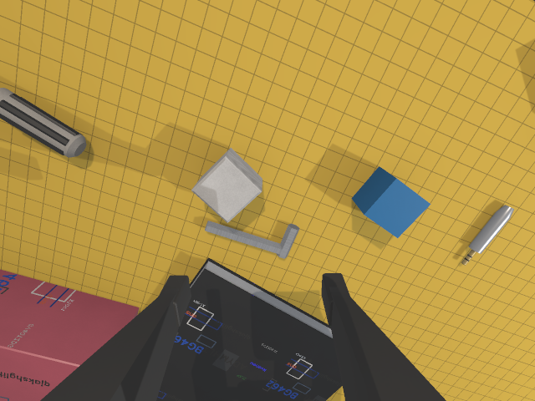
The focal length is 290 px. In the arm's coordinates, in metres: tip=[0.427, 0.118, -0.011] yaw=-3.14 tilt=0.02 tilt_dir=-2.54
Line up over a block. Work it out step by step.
Block: at (228, 185)
Going straight down, the gripper lands at: (259, 218)
Error right in the image ≈ -0.017 m
Error up in the image ≈ 0.036 m
Image right, in the arm's axes = (cos(yaw), sin(yaw)) = (cos(-3.14), sin(-3.14)) = (-1.000, -0.002)
Image up, in the arm's axes = (-sin(yaw), cos(yaw)) = (0.002, -1.000)
Move = error right × image right + error up × image up = -0.017 × (-1.000, -0.002) + 0.036 × (0.002, -1.000) = (0.017, -0.036) m
New position = tip + move = (0.427, 0.118) + (0.017, -0.036) = (0.444, 0.082) m
Length of the move = √(0.017² + (-0.036)²) = 0.040 m
Lined up to begin with (within 0.02 m)? 0.040 ≥ 0.02, so no
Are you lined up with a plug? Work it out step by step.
Plug: at (489, 231)
Going straight down, the gripper lands at: (259, 218)
Error right in the image ≈ 0.169 m
Error up in the image ≈ -0.011 m
Image right, in the arm's axes = (cos(yaw), sin(yaw)) = (cos(-3.14), sin(-3.14)) = (-1.000, -0.002)
Image up, in the arm's axes = (-sin(yaw), cos(yaw)) = (0.002, -1.000)
Move = error right × image right + error up × image up = 0.169 × (-1.000, -0.002) + (-0.011) × (0.002, -1.000) = (-0.169, 0.011) m
New position = tip + move = (0.427, 0.118) + (-0.169, 0.011) = (0.258, 0.129) m
Length of the move = √((-0.169)² + 0.011²) = 0.169 m
Lined up (within 0.02 m)? 0.169 ≥ 0.02, so no
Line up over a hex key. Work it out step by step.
Hex key: at (256, 240)
Going straight down, the gripper lands at: (259, 218)
Error right in the image ≈ -0.003 m
Error up in the image ≈ -0.015 m
Image right, in the arm's axes = (cos(yaw), sin(yaw)) = (cos(-3.14), sin(-3.14)) = (-1.000, -0.002)
Image up, in the arm's axes = (-sin(yaw), cos(yaw)) = (0.002, -1.000)
Move = error right × image right + error up × image up = -0.003 × (-1.000, -0.002) + (-0.015) × (0.002, -1.000) = (0.003, 0.015) m
New position = tip + move = (0.427, 0.118) + (0.003, 0.015) = (0.430, 0.133) m
Length of the move = √(0.003² + 0.015²) = 0.015 m
Lined up to begin with (within 0.02 m)? 0.015 < 0.02, so yes
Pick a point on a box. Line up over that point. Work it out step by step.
Box: at (49, 333)
Going straight down, the gripper lands at: (259, 218)
Error right in the image ≈ -0.147 m
Error up in the image ≈ -0.065 m
Image right, in the arm's axes = (cos(yaw), sin(yaw)) = (cos(-3.14), sin(-3.14)) = (-1.000, -0.002)
Image up, in the arm's axes = (-sin(yaw), cos(yaw)) = (0.002, -1.000)
Move = error right × image right + error up × image up = -0.147 × (-1.000, -0.002) + (-0.065) × (0.002, -1.000) = (0.147, 0.065) m
New position = tip + move = (0.427, 0.118) + (0.147, 0.065) = (0.574, 0.183) m
Length of the move = √(0.147² + 0.065²) = 0.161 m
Lined up to begin with (within 0.02 m)? 0.161 ≥ 0.02, so no
